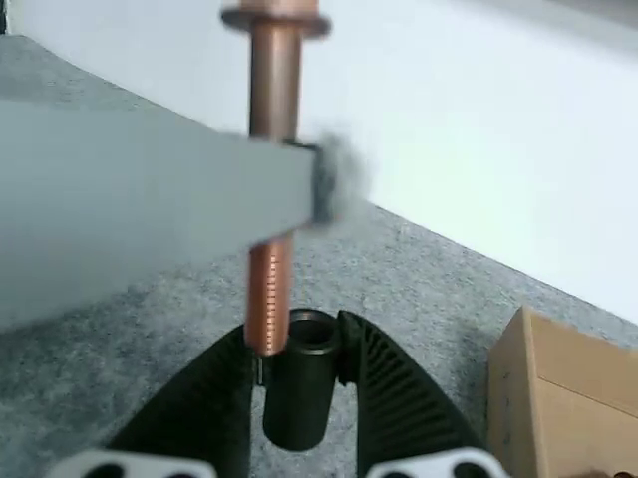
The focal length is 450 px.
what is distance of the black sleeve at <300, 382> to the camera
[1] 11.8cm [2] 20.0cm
1
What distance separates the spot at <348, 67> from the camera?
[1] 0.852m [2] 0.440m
2
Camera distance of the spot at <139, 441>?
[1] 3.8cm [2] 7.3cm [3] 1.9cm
2
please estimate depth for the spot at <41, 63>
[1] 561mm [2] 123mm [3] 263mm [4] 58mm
1
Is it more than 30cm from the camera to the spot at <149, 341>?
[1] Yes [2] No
2
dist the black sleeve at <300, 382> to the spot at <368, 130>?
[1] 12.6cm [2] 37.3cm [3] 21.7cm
2
